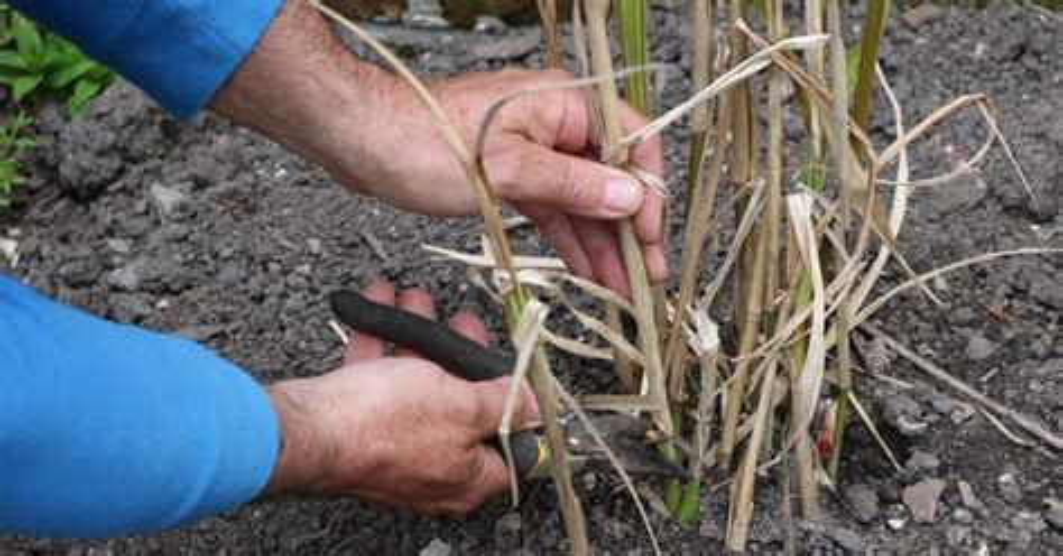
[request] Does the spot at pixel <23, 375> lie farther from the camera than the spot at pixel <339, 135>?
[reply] no
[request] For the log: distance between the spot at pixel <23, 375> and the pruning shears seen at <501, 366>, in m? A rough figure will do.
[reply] about 0.3 meters
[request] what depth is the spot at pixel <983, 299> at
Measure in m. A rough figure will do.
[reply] about 1.5 meters
